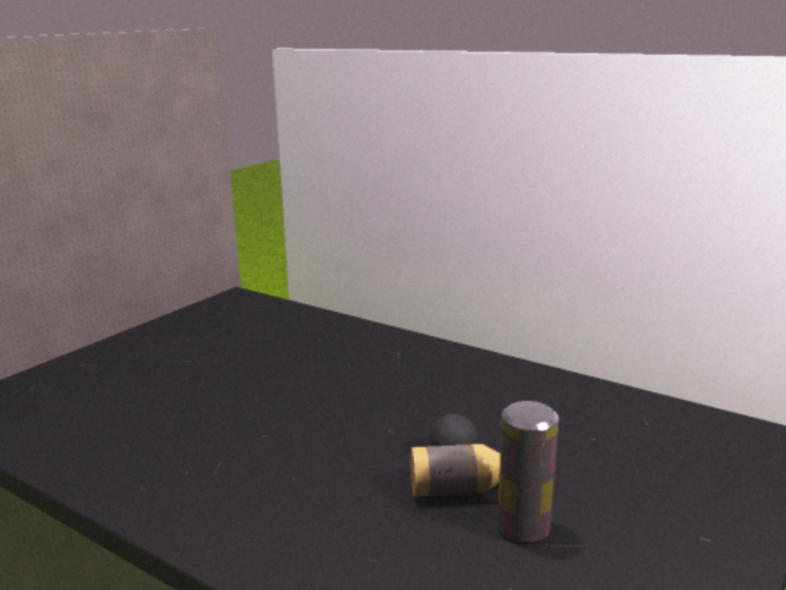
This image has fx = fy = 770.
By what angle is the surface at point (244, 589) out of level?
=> 0 deg.
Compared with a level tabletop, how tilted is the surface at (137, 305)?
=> 90 deg.
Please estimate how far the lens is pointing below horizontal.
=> 20 deg.
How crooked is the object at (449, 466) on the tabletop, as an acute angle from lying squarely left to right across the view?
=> 5 deg.
